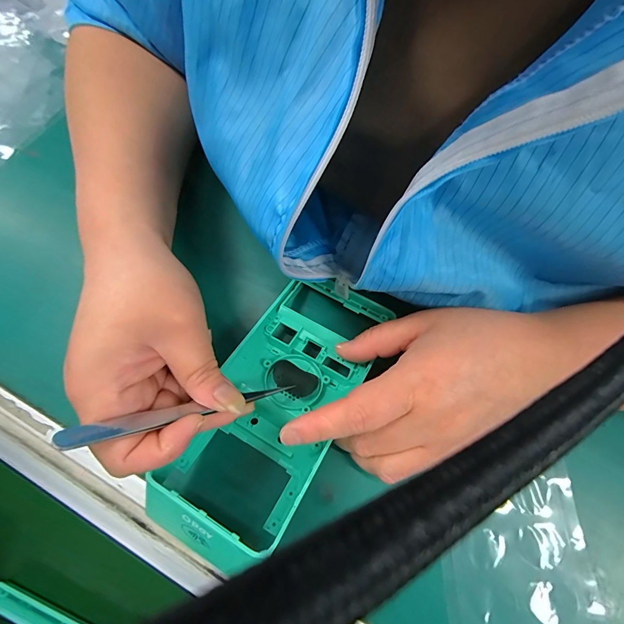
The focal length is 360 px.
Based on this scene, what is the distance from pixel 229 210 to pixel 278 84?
148 mm

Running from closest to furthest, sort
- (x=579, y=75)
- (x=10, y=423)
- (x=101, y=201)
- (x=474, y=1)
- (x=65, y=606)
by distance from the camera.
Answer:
(x=579, y=75) < (x=474, y=1) < (x=101, y=201) < (x=65, y=606) < (x=10, y=423)

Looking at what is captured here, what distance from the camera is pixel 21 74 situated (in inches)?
14.44

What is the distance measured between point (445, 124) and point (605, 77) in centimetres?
6.0

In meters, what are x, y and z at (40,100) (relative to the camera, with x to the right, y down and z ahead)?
(-0.267, -0.207, 0.357)

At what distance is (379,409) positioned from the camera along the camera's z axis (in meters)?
0.182

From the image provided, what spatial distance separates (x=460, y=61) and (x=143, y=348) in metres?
0.194

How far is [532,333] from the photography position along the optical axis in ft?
0.666

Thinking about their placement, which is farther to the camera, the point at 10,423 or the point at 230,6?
the point at 10,423

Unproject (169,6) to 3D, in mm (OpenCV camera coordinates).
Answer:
(-88, -188, 225)

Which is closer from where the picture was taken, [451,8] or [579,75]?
[579,75]

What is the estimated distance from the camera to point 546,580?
212mm

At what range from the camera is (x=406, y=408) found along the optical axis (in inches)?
7.22

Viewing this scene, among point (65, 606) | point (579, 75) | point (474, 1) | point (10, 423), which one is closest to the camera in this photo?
point (579, 75)

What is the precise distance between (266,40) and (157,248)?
0.112m

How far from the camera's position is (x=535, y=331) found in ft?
0.667

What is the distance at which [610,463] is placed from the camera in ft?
0.745

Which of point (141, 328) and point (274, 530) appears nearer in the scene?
point (141, 328)

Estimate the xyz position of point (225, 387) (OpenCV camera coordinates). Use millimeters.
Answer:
(-45, 40, 190)

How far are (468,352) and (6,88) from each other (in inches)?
19.13

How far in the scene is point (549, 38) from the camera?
0.145 meters

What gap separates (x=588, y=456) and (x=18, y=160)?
0.518 metres

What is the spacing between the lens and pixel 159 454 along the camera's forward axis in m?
0.162
